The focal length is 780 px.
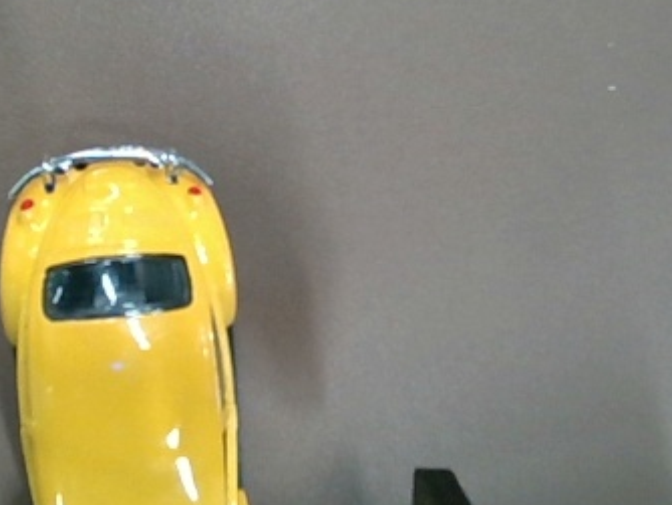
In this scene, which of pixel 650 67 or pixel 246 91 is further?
pixel 650 67

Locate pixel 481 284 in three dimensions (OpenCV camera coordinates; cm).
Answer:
(3.4, 0.7, 19.1)

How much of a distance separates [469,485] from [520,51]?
0.345 ft

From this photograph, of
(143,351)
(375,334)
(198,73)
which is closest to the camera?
(143,351)

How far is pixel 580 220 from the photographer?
0.642ft

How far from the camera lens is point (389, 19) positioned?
175 mm

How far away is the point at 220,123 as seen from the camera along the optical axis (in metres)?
0.169

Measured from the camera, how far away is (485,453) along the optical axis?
19.8 cm

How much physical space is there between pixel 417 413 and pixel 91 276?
89mm

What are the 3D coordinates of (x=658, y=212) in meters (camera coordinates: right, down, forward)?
(0.079, -0.010, 0.201)

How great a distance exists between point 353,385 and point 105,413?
0.211 feet

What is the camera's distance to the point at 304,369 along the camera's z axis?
18.3 centimetres

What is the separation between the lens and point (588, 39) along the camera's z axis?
7.44 inches

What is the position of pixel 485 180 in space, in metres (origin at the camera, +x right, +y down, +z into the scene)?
(0.035, -0.017, 0.187)

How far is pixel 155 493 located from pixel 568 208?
0.116m

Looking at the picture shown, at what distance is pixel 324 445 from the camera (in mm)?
187

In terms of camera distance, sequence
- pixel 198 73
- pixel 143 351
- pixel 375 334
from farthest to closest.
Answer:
pixel 375 334, pixel 198 73, pixel 143 351

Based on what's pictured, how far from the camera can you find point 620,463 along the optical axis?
209 mm

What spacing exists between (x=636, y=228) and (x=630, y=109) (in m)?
0.029

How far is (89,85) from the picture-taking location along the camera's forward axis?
15.9cm

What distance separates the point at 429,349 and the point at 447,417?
0.018 metres

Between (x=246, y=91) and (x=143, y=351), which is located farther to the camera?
(x=246, y=91)

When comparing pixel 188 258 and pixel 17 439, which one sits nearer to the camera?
pixel 188 258
